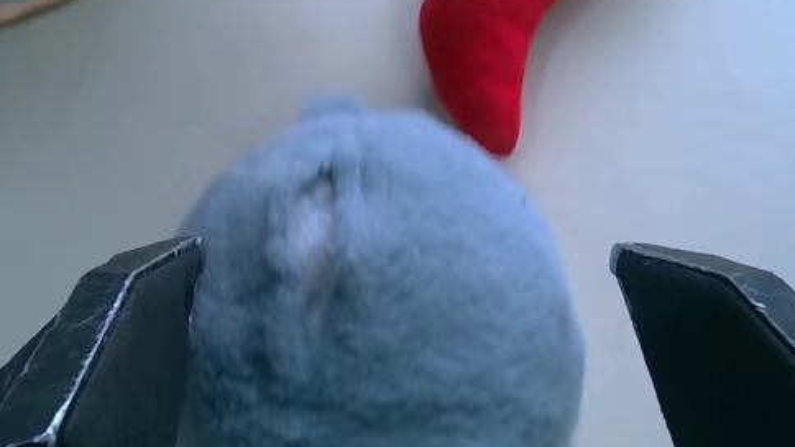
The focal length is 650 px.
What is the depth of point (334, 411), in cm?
8.7
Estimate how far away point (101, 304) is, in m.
0.071
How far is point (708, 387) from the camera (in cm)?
7.9
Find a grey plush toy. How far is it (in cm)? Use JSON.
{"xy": [388, 339], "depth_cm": 9.3}
